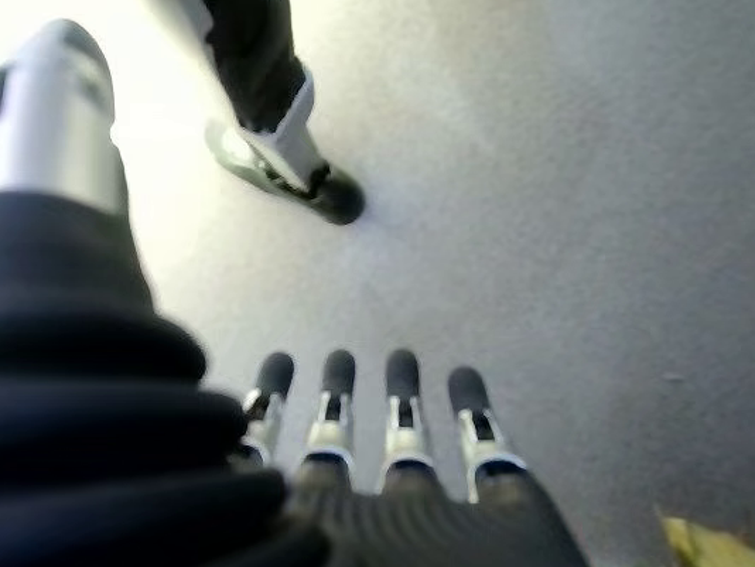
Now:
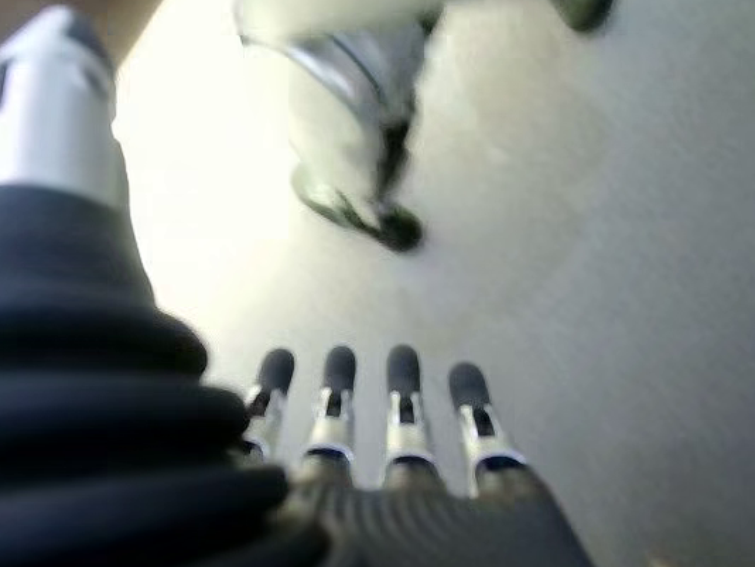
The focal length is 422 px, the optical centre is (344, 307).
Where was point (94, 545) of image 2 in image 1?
on the gripper
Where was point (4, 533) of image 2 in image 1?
on the gripper
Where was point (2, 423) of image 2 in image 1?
on the gripper
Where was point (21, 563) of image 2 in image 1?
on the gripper
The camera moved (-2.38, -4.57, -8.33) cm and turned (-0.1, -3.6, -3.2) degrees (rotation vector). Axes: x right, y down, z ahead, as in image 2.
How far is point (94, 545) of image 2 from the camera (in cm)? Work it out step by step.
Match in image 1: it moves with the camera, so can't triangulate
Estimated depth: about 4.6 cm
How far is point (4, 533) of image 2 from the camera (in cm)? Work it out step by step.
Match in image 1: it moves with the camera, so can't triangulate
Estimated depth: about 4.2 cm
